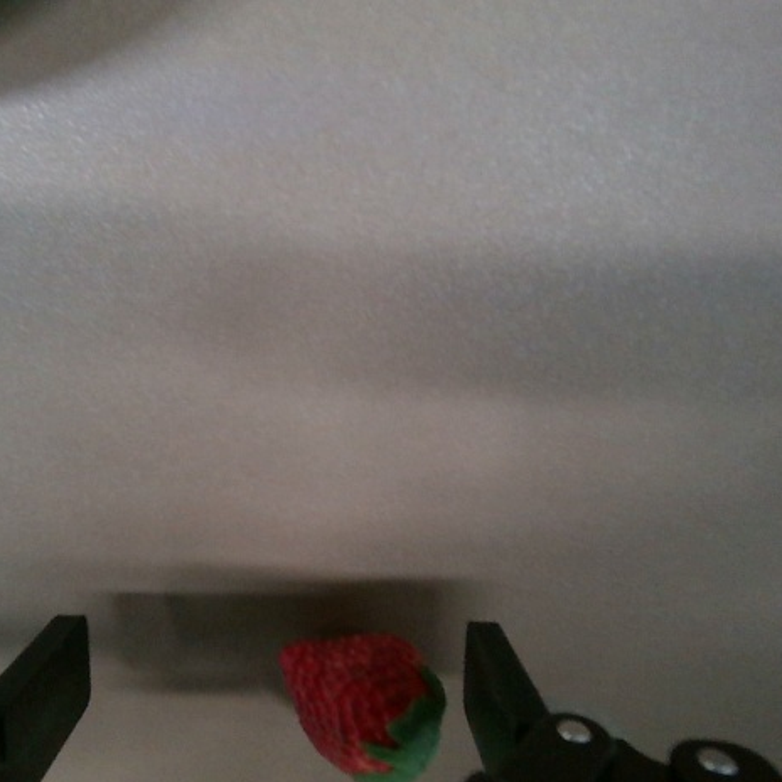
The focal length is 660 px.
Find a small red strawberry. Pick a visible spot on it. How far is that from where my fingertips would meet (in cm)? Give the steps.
Where the fingertips would meet: at (277, 658), depth ~ 16.4 cm
Small red strawberry: at (368, 698), depth ~ 13.4 cm
Forward = object depth - fingertip depth = 13.4 - 16.4 = -3.0 cm
Right of the fingertips ~ 2.1 cm
Down from the fingertips ~ -0.3 cm
Distance = sqrt(forward**2 + right**2 + down**2) = sqrt((-3.0)**2 + 2.1**2 + (-0.3)**2) = 3.7 cm
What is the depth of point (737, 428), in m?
0.146
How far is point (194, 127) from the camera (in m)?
0.127
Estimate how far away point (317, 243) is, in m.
0.133
